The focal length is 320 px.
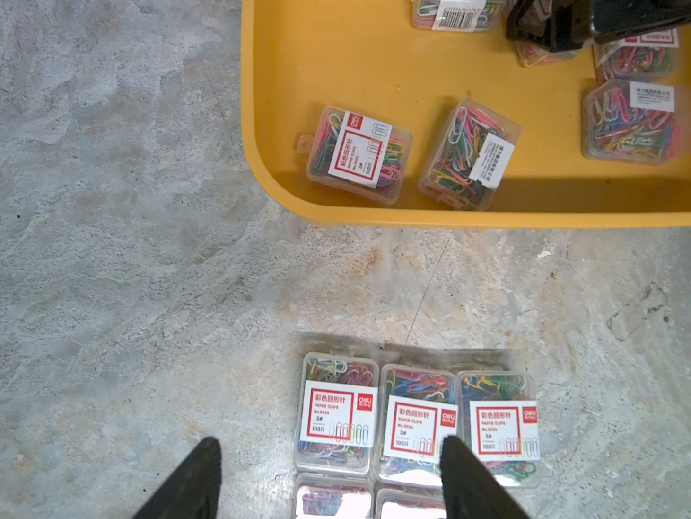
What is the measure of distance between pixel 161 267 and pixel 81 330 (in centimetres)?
7.0

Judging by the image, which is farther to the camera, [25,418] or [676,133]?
[676,133]

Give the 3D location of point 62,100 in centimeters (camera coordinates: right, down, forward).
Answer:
(-22.5, -11.8, 24.3)

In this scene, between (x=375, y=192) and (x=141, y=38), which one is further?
(x=141, y=38)

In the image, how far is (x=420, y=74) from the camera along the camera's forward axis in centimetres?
27.2

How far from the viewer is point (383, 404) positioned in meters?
0.214

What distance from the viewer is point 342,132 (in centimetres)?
23.1

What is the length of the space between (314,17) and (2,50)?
0.825ft

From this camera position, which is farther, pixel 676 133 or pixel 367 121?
pixel 676 133

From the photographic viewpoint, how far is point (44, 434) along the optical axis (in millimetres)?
209

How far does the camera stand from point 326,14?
0.273 metres

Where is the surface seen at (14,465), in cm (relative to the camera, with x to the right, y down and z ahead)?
(-23.0, 13.3, 20.4)

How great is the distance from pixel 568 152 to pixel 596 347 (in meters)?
0.148

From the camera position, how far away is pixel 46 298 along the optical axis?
0.222 metres

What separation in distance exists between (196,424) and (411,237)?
0.674 ft

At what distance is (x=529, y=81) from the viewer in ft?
0.916

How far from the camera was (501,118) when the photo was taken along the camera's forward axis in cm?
24.7

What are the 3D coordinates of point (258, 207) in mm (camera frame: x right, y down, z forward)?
(-69, -37, 246)

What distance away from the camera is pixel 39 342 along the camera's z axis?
21.7 centimetres

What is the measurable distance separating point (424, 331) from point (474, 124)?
0.150 m

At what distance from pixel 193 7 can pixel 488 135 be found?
0.258 meters
